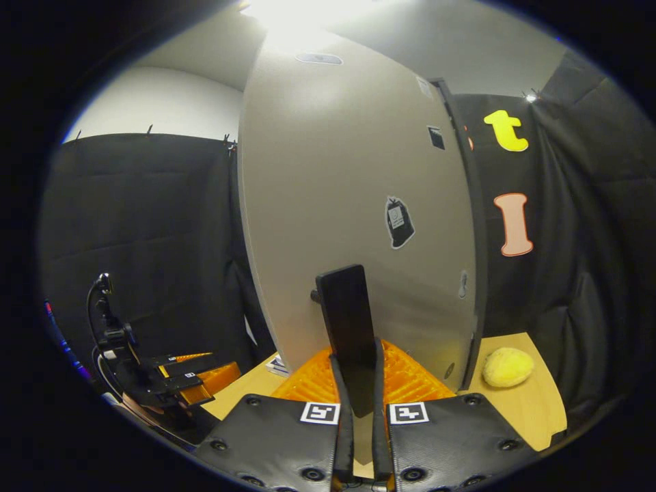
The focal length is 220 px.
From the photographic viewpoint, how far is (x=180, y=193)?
32.32 inches

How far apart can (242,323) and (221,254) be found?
0.370 meters

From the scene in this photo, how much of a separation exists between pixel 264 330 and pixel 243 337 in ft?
0.398

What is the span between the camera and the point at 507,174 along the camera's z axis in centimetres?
62.6

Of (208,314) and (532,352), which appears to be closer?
(532,352)

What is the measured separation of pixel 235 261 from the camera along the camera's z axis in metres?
0.889

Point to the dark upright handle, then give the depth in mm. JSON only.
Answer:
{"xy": [347, 328], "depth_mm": 122}

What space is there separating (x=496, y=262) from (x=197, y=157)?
142.3cm

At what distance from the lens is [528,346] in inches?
19.42

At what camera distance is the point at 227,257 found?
87.3 cm

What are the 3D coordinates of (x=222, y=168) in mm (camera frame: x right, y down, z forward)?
(-490, -392, 852)

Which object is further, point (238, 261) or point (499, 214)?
point (238, 261)

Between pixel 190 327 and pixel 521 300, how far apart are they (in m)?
1.566

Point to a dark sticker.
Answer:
(400, 222)

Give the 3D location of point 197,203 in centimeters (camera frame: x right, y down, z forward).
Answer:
(-59.4, -21.6, 84.3)

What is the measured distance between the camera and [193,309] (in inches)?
33.93

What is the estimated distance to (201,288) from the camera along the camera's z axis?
86.8cm

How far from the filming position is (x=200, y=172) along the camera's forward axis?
0.834 metres

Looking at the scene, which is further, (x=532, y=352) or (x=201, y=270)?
(x=201, y=270)
